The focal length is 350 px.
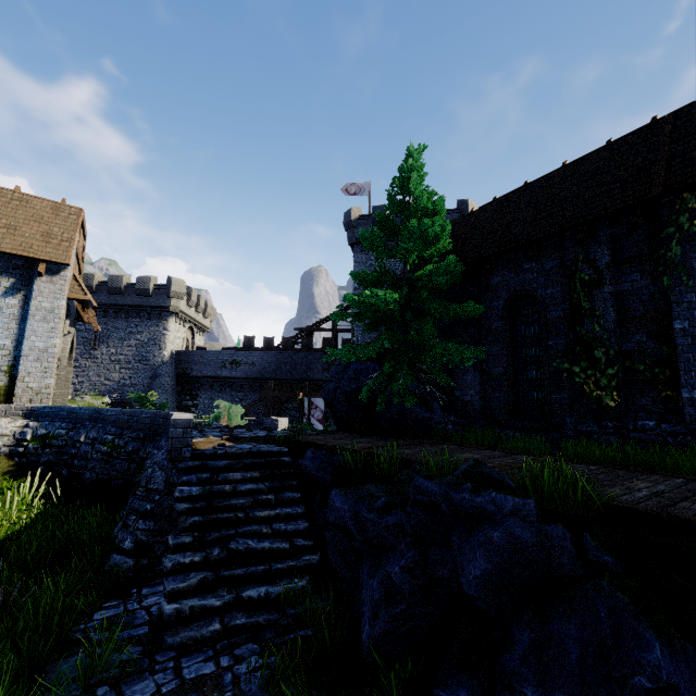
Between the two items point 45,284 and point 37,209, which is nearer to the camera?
point 45,284

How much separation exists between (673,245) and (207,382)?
34448 millimetres

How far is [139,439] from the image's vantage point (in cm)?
976

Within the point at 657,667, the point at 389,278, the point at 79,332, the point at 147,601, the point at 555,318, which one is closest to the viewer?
the point at 657,667

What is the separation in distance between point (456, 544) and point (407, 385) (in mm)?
7018

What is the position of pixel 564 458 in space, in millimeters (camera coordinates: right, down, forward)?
(4276, 2176, 6859)

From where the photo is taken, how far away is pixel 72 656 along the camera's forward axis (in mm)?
4105

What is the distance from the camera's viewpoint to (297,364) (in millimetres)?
33250

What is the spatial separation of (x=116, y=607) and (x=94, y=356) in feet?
112

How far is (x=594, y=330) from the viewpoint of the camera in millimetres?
8820

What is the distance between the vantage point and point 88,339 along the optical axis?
32594 millimetres

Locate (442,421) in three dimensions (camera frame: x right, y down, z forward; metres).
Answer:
(3.04, 2.37, 11.24)

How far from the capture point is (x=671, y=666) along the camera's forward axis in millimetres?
2107

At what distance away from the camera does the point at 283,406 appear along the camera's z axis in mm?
33281

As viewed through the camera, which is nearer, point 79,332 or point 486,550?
point 486,550

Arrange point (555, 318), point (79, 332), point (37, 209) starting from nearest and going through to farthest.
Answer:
point (555, 318)
point (37, 209)
point (79, 332)

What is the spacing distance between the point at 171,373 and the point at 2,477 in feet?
78.8

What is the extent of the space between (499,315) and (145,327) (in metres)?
32.7

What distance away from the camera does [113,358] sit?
107 feet

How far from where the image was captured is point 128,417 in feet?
33.3

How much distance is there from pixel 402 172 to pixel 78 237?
14657 mm

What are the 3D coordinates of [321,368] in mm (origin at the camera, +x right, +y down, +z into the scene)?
(-2527, 1908, 33000)

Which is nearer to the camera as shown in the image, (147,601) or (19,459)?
(147,601)
